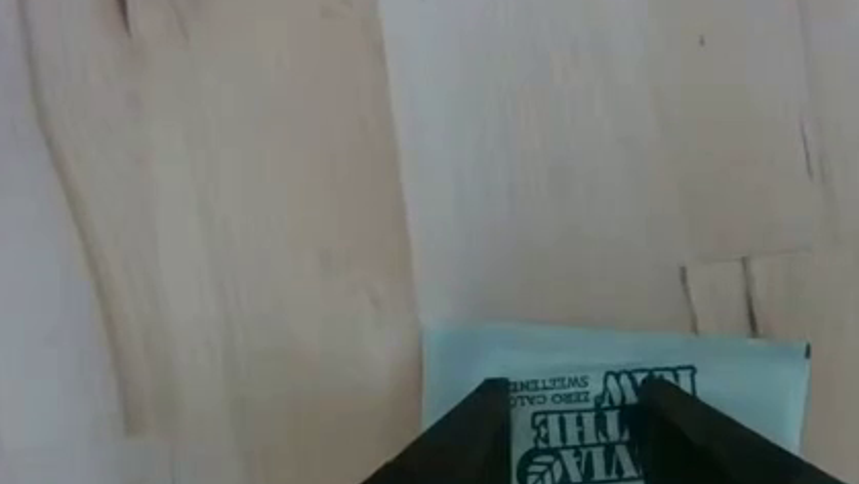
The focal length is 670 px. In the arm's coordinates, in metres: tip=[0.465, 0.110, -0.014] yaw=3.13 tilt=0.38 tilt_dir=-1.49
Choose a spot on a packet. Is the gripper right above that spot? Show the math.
Packet: at (609, 419)
Where the gripper would land: (583, 411)
Gap right in the image ≈ 0.003 m
Gap up in the image ≈ 0.000 m
Image right, in the arm's axes = (cos(yaw), sin(yaw)) = (cos(3.13), sin(3.13)) = (-1.000, 0.012)
Image up, in the arm's axes = (-sin(yaw), cos(yaw)) = (-0.012, -1.000)
Move = gap right * image right + gap up * image up = 0.003 * (-1.000, 0.012) + 0.000 * (-0.012, -1.000) = (-0.003, 0.000) m
New position = tip + move = (0.465, 0.110) + (-0.003, 0.000) = (0.462, 0.110) m
Length of the move = sqrt((-0.003)^2 + 0.000^2) = 0.003 m
Lined up (within 0.02 m)? 0.003 < 0.02, so yes
